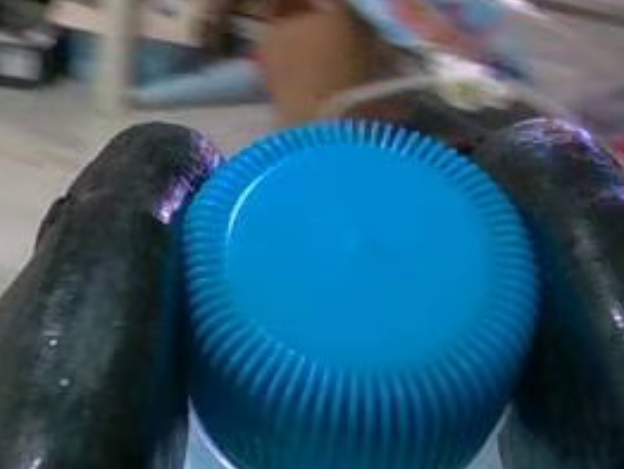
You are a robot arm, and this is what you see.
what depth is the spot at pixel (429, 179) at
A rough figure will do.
That's 8 cm.
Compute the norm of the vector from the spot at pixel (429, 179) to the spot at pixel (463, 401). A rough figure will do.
Roughly 2 cm.
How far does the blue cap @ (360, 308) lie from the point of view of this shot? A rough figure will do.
Its depth is about 7 cm.
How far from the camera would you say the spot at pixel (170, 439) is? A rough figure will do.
Roughly 7 cm from the viewpoint.
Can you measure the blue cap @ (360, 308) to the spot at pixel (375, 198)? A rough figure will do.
About 1 cm apart.
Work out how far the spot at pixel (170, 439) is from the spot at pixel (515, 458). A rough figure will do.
They're about 3 cm apart.
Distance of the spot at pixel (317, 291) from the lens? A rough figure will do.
It's 7 cm away.
